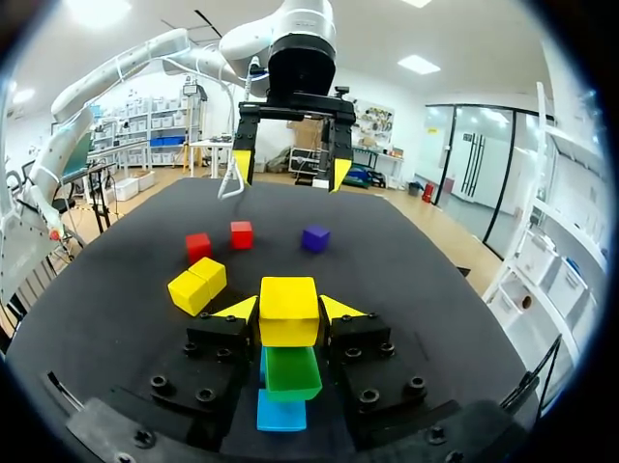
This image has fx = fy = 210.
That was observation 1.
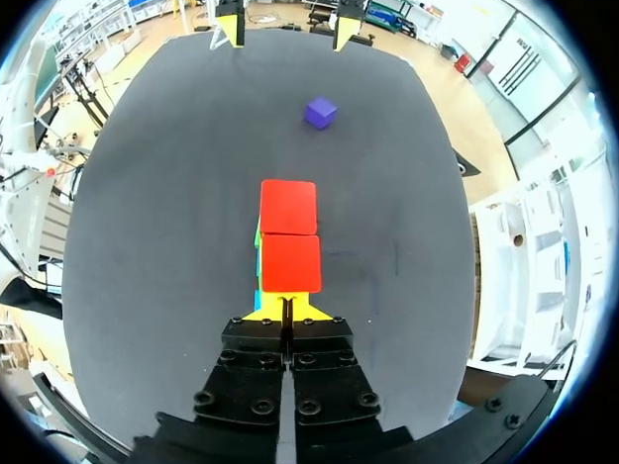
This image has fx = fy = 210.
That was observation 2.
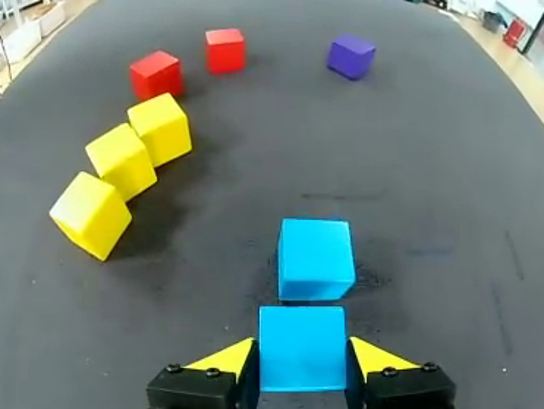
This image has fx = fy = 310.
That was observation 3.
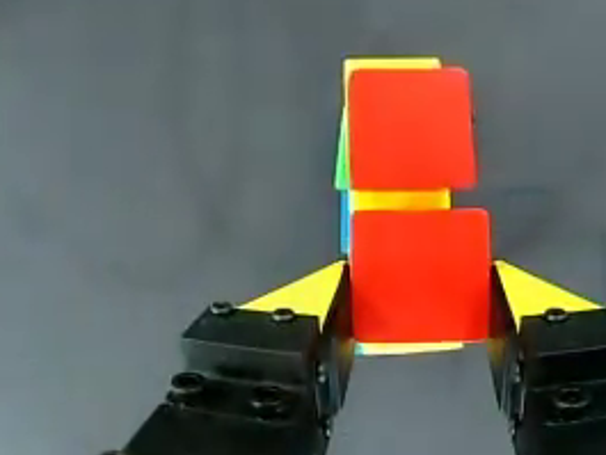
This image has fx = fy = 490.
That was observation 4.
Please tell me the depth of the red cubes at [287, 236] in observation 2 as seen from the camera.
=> About 0.11 m
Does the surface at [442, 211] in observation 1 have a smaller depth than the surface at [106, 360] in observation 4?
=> No
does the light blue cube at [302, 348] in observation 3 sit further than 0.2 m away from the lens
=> No
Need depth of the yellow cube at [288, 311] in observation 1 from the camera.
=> About 0.09 m
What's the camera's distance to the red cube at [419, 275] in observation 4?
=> About 0.11 m
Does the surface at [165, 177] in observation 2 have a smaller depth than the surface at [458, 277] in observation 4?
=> No
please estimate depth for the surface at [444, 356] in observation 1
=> About 0.14 m
